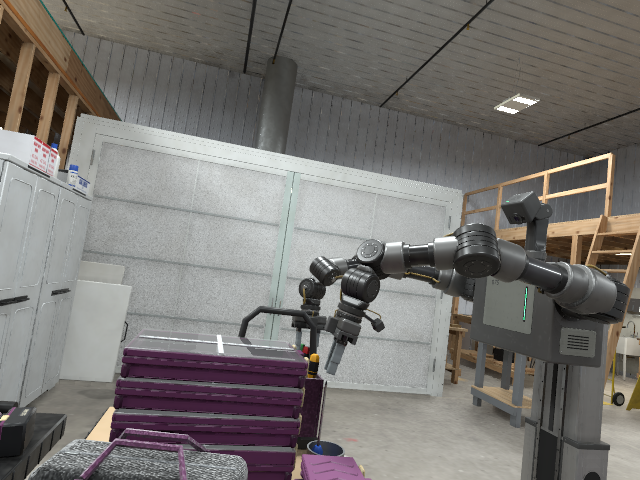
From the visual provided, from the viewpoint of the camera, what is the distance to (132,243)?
4.341 m

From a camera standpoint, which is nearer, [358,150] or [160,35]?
[160,35]

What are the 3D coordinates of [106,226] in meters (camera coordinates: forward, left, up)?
(4.289, 2.226, 0.141)

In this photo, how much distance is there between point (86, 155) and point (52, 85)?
0.718m

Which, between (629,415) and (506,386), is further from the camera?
(629,415)

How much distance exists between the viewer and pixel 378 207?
504.2 centimetres

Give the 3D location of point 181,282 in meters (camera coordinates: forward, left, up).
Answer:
(4.440, 1.495, -0.459)

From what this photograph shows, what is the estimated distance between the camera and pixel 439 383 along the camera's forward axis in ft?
16.747

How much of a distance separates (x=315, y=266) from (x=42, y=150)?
2.406 m

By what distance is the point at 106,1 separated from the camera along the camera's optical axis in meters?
6.844

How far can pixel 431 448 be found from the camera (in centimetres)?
338.7

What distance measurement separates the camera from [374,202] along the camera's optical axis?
5.030 m

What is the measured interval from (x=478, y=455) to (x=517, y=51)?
6164 mm

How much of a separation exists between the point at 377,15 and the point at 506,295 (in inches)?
242.48

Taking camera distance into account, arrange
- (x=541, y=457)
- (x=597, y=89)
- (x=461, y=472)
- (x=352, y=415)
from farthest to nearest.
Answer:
1. (x=597, y=89)
2. (x=352, y=415)
3. (x=461, y=472)
4. (x=541, y=457)

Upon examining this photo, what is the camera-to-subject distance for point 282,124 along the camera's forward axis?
7.767 metres

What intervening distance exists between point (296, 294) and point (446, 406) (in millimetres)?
2140

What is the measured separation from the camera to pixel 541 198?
7.401m

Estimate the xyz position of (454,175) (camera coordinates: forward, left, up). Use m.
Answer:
(9.817, -3.210, 1.540)

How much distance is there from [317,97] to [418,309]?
5.810 meters

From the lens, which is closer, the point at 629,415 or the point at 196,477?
the point at 196,477

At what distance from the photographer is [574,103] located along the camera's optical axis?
26.658ft

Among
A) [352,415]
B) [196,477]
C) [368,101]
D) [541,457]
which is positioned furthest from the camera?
[368,101]
